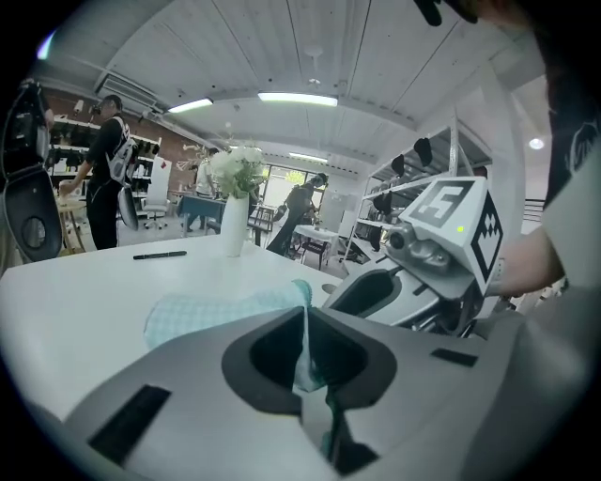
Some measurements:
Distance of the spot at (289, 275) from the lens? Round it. 16 inches.
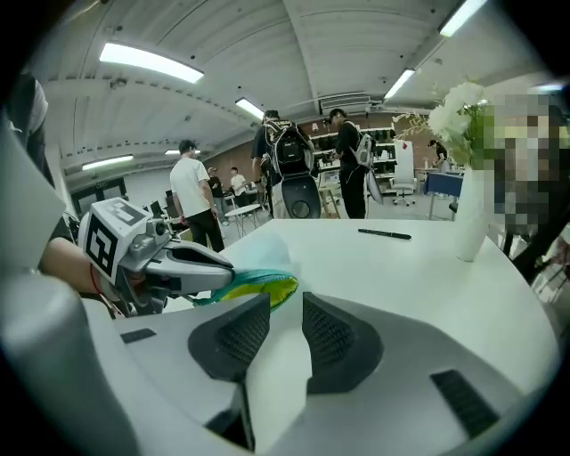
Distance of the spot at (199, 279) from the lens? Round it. 5 inches.
